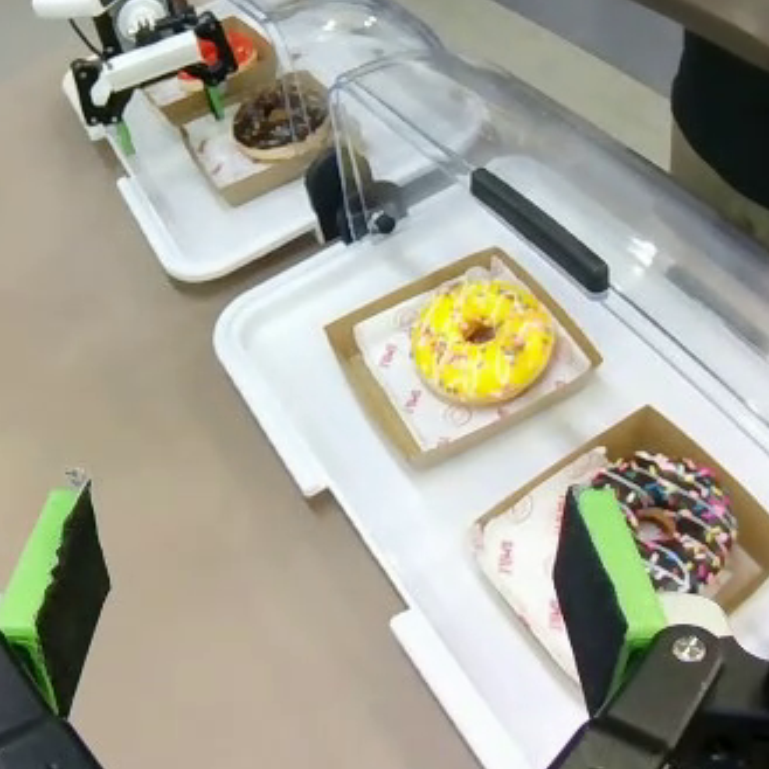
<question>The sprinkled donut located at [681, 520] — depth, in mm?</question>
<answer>415 millimetres</answer>
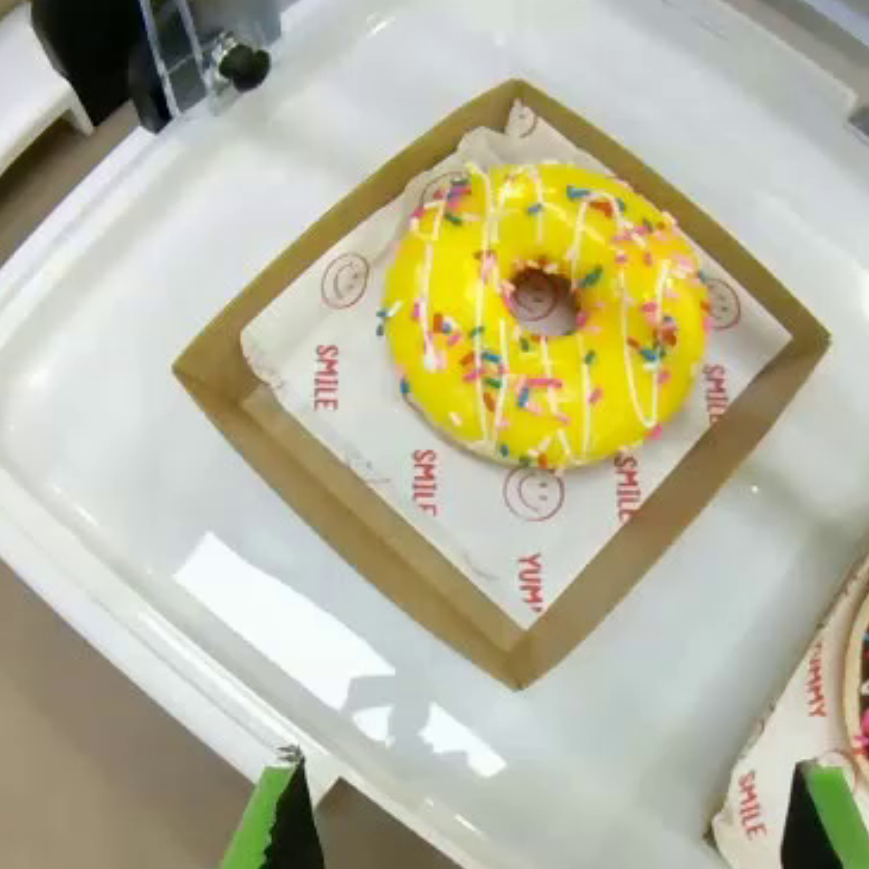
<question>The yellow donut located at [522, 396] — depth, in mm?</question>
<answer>228 millimetres</answer>
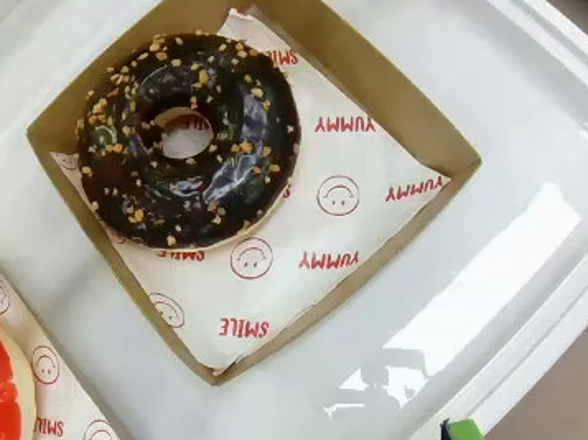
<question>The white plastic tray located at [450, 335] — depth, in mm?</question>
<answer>223 millimetres</answer>
